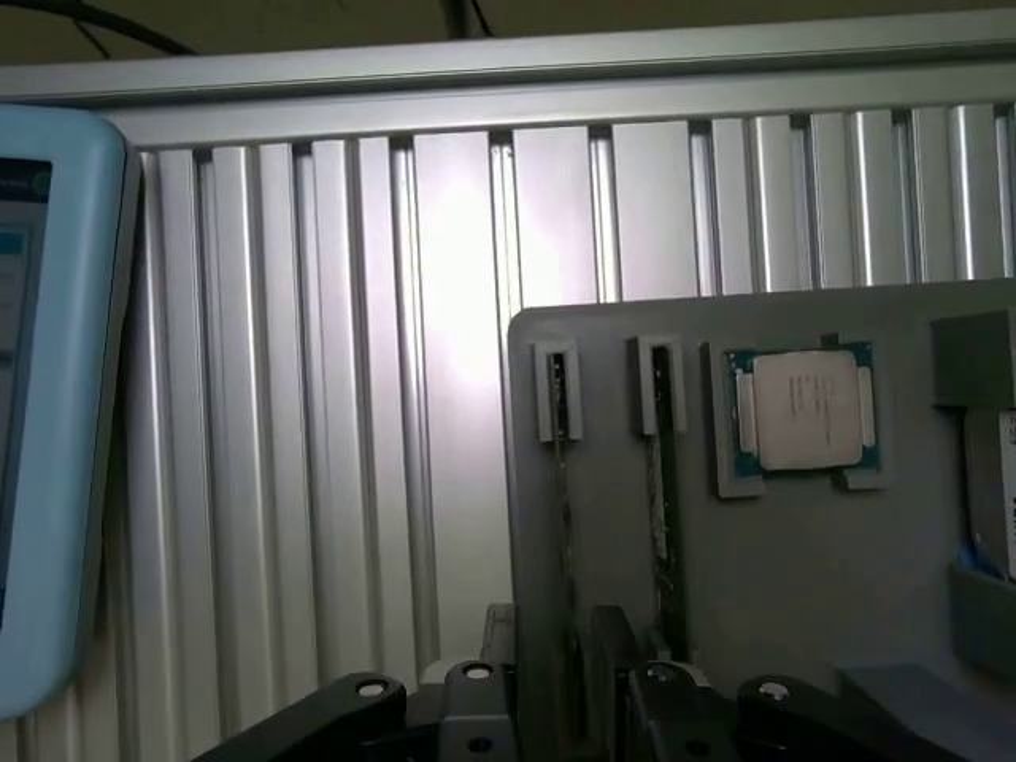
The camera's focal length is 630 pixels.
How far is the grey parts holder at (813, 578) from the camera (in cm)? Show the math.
Physical size ≈ 17.2 cm
Edge pixels: (512, 531), (960, 507)
Apparent size = √((960 - 512)² + (531 - 507)²) = 449 px
Depth = focal length · physical size / apparent size = 630 · 17.2 / 449 = 24.1 cm
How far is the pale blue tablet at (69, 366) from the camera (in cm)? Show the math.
Physical size ≈ 19.8 cm
Edge pixels: (69, 111), (69, 678)
Apparent size = 678 - 111 = 567 px
Depth = focal length · physical size / apparent size = 630 · 19.8 / 567 = 22.0 cm
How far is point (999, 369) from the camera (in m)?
0.20
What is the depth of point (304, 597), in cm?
24.5
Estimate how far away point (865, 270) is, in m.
0.25
